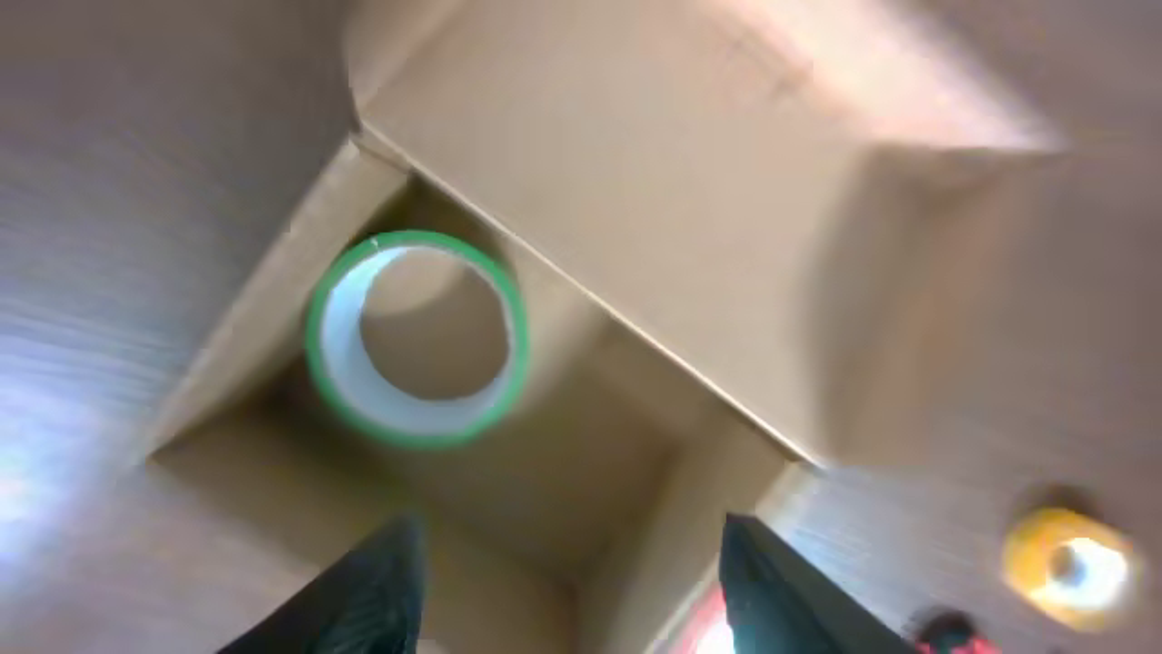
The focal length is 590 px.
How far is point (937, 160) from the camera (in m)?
0.300
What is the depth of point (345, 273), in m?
0.240
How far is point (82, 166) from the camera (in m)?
0.282
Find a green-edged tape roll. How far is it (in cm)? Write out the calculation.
Pixel: (409, 420)
Edge pixels: (305, 339), (527, 339)
Span in the image = 527 − 305 = 222 px
True span ≈ 9.5 cm
Distance from the camera = focal length × true span / span in the image = 590 × 9.5 / 222 = 25.2 cm
